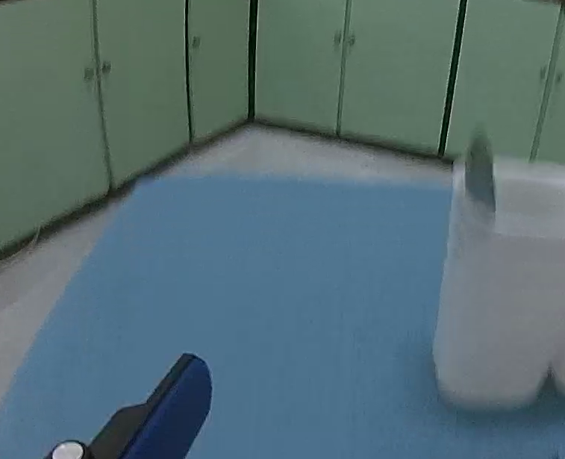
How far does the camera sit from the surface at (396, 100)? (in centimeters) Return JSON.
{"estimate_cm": 179.8}
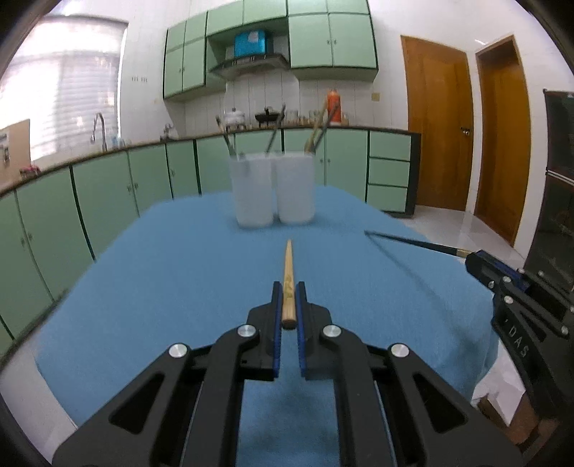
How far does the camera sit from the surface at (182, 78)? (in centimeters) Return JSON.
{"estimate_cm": 181.3}
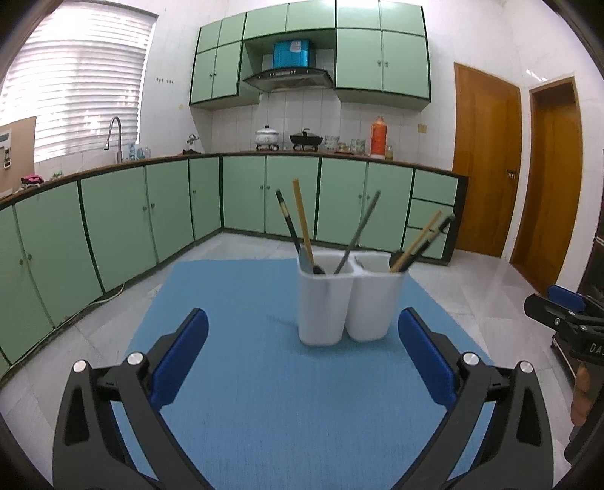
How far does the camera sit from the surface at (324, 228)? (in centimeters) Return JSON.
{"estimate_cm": 195.1}
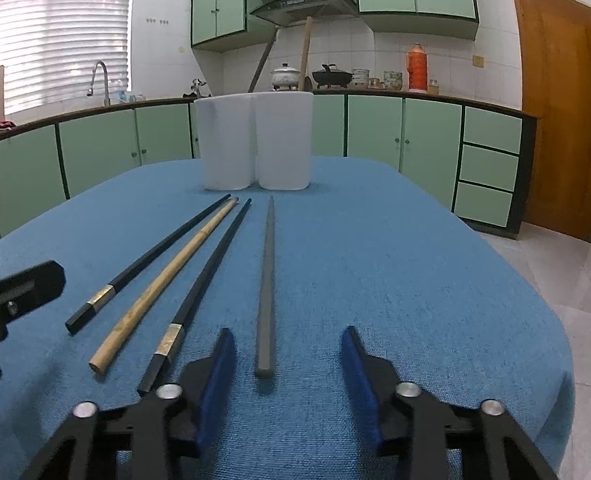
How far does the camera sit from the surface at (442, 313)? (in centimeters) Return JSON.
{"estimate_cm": 14.3}
